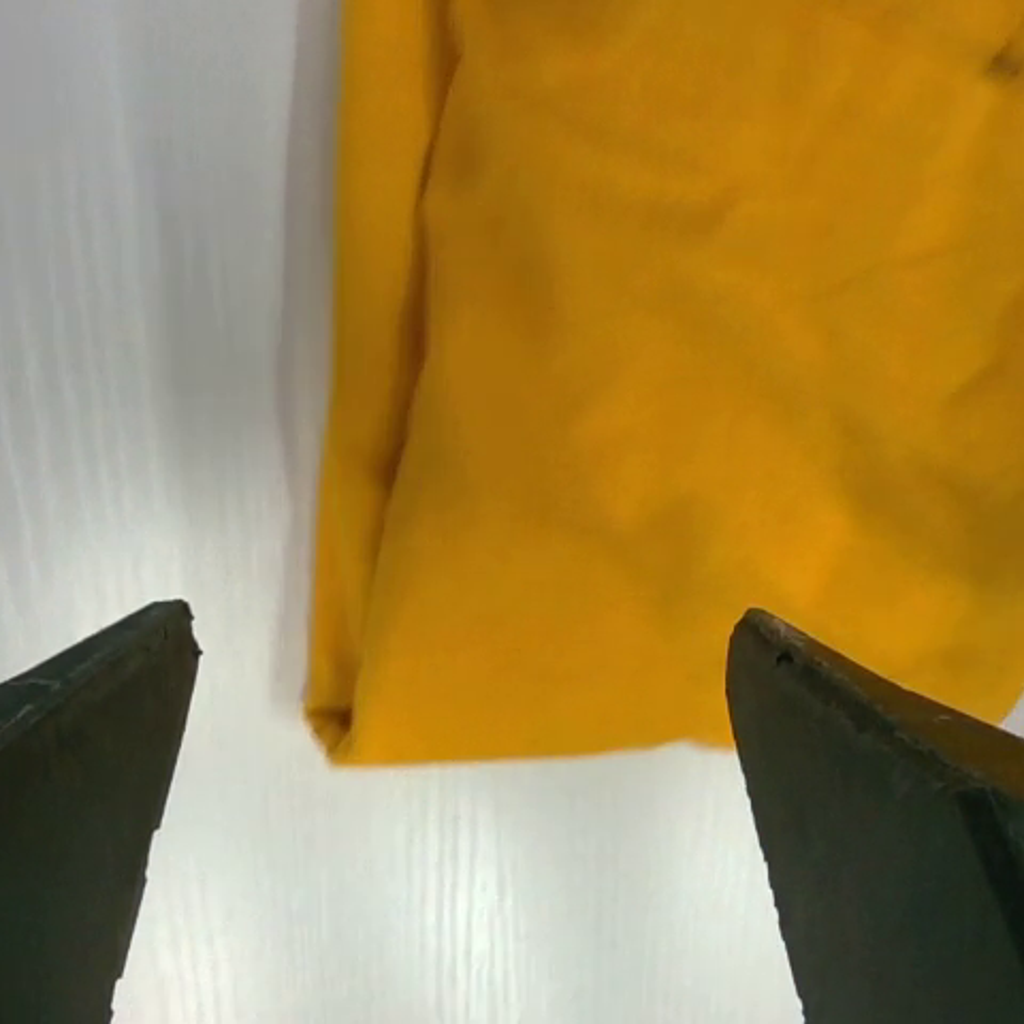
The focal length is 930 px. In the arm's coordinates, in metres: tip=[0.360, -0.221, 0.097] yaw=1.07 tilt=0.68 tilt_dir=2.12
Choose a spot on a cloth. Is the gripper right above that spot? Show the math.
Cloth: pixel (758, 240)
Where the gripper would land: (342, 518)
Gap right in the picture: about 0.106 m
Gap up in the picture: about 0.062 m
Picture right, in the arm's axes = (cos(yaw), sin(yaw)) = (cos(1.07), sin(1.07)) = (0.480, 0.877)
Picture up, in the arm's axes = (-sin(yaw), cos(yaw)) = (-0.877, 0.480)
Move = gap right * picture right + gap up * picture up = 0.106 * (0.480, 0.877) + 0.062 * (-0.877, 0.480) = (-0.003, 0.123) m
New position = tip + move = (0.360, -0.221) + (-0.003, 0.123) = (0.357, -0.098) m
Distance to move = sqrt((-0.003)^2 + 0.123^2) = 0.123 m
Lined up (within 0.02 m)? 0.123 >= 0.02, so no
